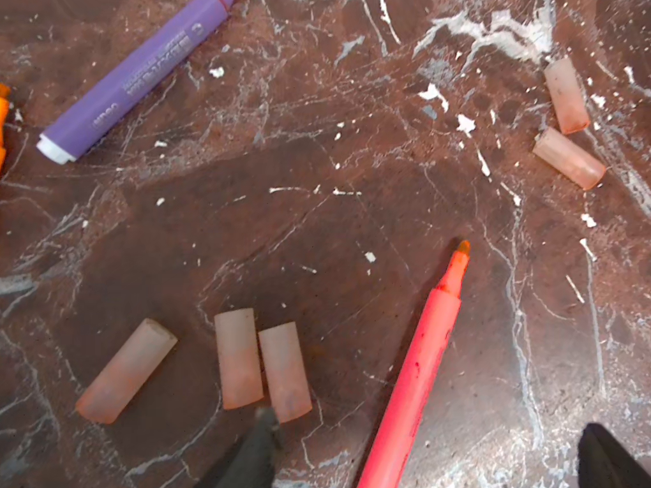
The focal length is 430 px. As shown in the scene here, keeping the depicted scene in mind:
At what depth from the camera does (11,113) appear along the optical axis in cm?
22.7

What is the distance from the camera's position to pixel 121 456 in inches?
8.04

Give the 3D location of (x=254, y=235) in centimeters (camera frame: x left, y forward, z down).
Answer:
(3.0, 21.4, -0.5)

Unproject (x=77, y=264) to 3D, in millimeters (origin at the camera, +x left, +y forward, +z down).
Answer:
(102, 216, 7)

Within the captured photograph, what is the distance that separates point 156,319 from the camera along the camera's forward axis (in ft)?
0.692

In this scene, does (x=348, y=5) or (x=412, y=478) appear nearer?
(x=412, y=478)

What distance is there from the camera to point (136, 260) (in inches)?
8.46

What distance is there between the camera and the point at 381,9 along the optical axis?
0.227 meters

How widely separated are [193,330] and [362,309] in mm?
73

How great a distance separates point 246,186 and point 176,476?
0.116m

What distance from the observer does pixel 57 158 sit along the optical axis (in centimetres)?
21.3

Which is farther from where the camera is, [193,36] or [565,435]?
[193,36]

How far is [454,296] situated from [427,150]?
0.072 meters

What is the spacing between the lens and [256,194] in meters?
0.216

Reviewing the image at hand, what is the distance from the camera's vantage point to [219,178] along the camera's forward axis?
0.716 ft

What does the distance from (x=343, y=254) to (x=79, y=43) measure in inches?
6.18

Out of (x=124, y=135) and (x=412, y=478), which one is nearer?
(x=412, y=478)

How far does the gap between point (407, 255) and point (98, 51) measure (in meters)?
0.174

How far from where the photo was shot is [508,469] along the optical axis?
0.631 feet

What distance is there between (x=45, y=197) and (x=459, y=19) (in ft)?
0.709

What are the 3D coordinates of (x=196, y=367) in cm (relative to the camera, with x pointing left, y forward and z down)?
(5.2, 20.7, 4.8)
